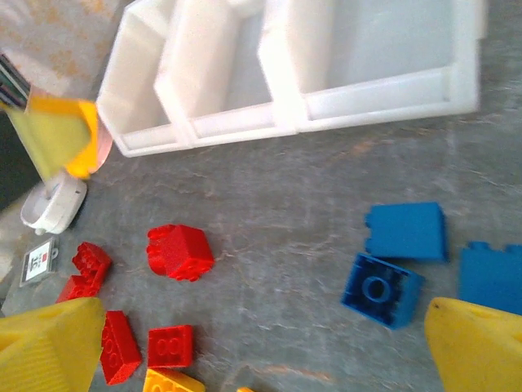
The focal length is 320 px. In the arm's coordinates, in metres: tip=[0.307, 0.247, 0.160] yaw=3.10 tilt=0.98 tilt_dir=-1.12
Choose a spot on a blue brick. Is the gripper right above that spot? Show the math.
Blue brick: pixel (383, 290)
Spot straight below the gripper: (374, 315)
Error right in the picture ≈ 0.005 m
Error up in the picture ≈ 0.013 m
Picture right, in the arm's axes = (cos(yaw), sin(yaw)) = (cos(3.10), sin(3.10)) = (-0.999, 0.042)
Picture up, in the arm's axes = (-sin(yaw), cos(yaw)) = (-0.042, -0.999)
Move = error right * picture right + error up * picture up = 0.005 * (-0.999, 0.042) + 0.013 * (-0.042, -0.999) = (-0.006, -0.013) m
Target = tip + move = (0.307, 0.247) + (-0.006, -0.013) = (0.301, 0.234) m
Length of the move = sqrt((-0.006)^2 + (-0.013)^2) = 0.014 m
Lined up (within 0.02 m)? 0.014 < 0.02, so yes
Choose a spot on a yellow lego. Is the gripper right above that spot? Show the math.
Yellow lego: pixel (158, 380)
Spot straight below the gripper: (374, 315)
Error right in the picture ≈ -0.196 m
Error up in the picture ≈ -0.051 m
Picture right, in the arm's axes = (cos(yaw), sin(yaw)) = (cos(3.10), sin(3.10)) = (-0.999, 0.042)
Picture up, in the arm's axes = (-sin(yaw), cos(yaw)) = (-0.042, -0.999)
Move = error right * picture right + error up * picture up = -0.196 * (-0.999, 0.042) + (-0.051) * (-0.042, -0.999) = (0.198, 0.043) m
Target = tip + move = (0.307, 0.247) + (0.198, 0.043) = (0.505, 0.290) m
Length of the move = sqrt(0.198^2 + 0.043^2) = 0.203 m
Lined up (within 0.02 m)? 0.203 >= 0.02, so no
